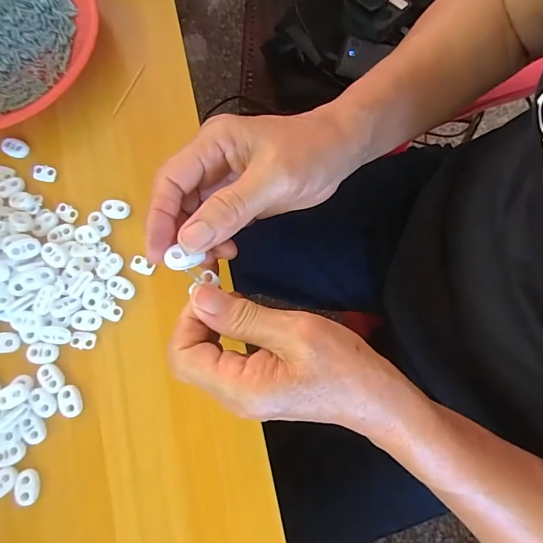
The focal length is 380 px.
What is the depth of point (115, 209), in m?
0.31
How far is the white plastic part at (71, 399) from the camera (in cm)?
27.8
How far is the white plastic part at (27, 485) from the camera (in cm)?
26.3
